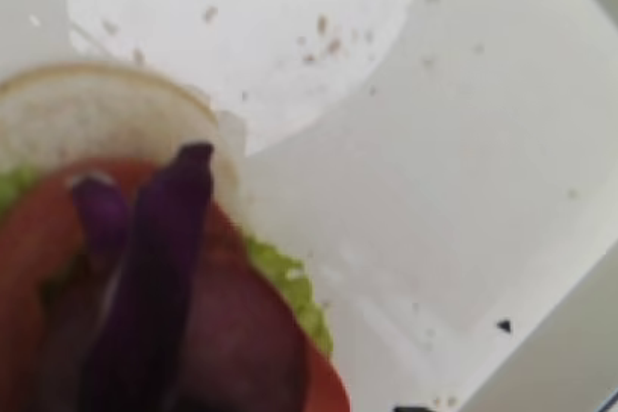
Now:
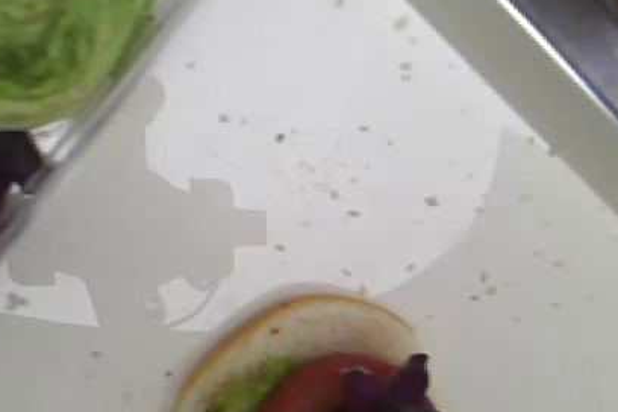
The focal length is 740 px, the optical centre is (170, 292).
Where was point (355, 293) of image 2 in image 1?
[127, 62]
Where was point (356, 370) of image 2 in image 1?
[91, 178]
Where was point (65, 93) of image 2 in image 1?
out of view
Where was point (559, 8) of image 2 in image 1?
out of view
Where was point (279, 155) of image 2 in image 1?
out of view
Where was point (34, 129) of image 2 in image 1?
out of view
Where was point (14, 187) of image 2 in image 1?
out of view
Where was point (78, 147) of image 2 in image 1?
out of view
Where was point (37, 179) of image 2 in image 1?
out of view
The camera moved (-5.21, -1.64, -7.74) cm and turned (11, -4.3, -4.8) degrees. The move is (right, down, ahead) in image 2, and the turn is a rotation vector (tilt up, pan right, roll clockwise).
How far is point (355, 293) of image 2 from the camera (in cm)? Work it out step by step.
In image 1: (127, 62)
Lens distortion: small
Corrected for the turn = (127, 62) rotated by (-11, 4.3, 4.8) degrees = (196, 210)
Parallax in x = 196 − 355 = -159 px
Pixels from centre = 196 − 170 = 26 px
Depth = (focal length × move right − pixels from centre × move ahead) ÷ parallax = (740 × (-5.21) − 26 × (-7.74)) ÷ (-159) = (-3855.4 − (-201.24)) ÷ (-159) = -3654.16 ÷ (-159) = 23.0 cm
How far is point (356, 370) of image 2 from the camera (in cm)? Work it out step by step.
In image 1: (91, 178)
Lens distortion: small
Corrected for the turn = (91, 178) rotated by (-11, 4.3, 4.8) degrees = (151, 317)
Parallax in x = 151 − 356 = -205 px
Pixels from centre = 151 − 170 = -19 px
Depth = (focal length × move right − pixels from centre × move ahead) ÷ parallax = (740 × (-5.21) − (-19) × (-7.74)) ÷ (-205) = (-3855.4 − 147.06) ÷ (-205) = -4002.46 ÷ (-205) = 19.5 cm
